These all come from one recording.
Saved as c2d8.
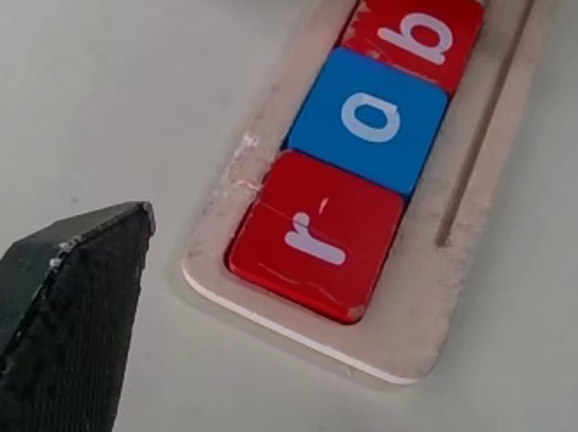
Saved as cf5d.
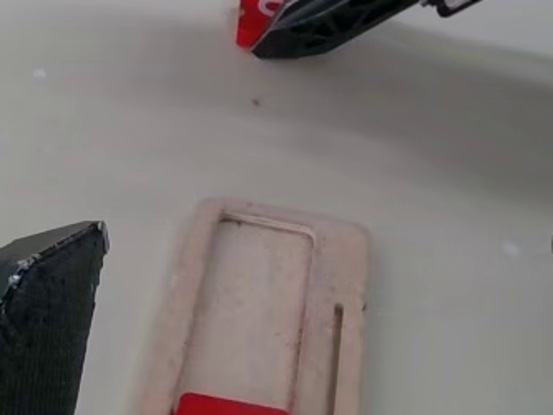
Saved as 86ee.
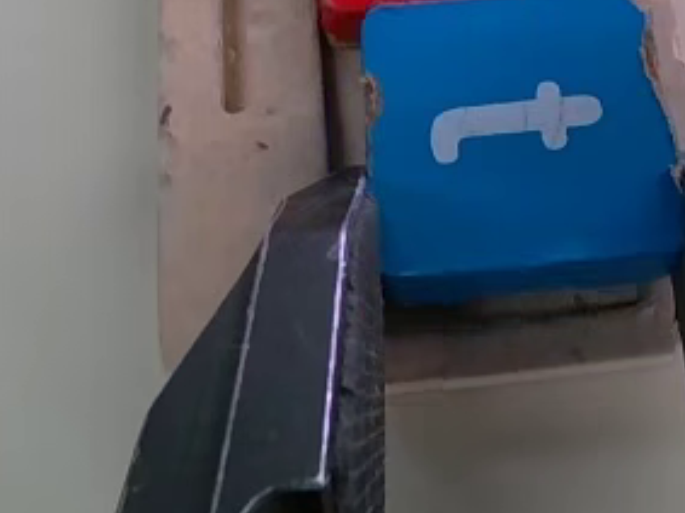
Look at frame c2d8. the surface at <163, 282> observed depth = 15 cm.
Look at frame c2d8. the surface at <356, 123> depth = 16 cm.
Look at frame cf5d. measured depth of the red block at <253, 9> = 26 cm.
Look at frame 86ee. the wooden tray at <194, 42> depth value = 11 cm.
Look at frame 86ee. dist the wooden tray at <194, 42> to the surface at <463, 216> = 4 cm.
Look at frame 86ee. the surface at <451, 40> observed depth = 10 cm.
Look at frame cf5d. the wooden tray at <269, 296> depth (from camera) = 21 cm.
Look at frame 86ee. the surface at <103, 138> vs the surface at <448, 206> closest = The surface at <448, 206>.
